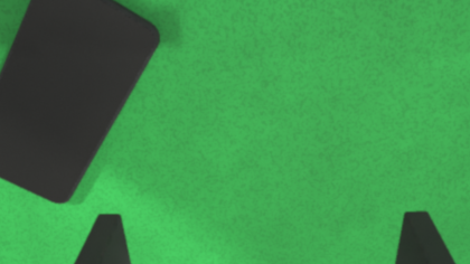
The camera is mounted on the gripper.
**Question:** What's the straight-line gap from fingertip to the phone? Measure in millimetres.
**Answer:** 181 millimeters.

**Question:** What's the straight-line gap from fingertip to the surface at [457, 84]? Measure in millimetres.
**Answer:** 193 millimeters.

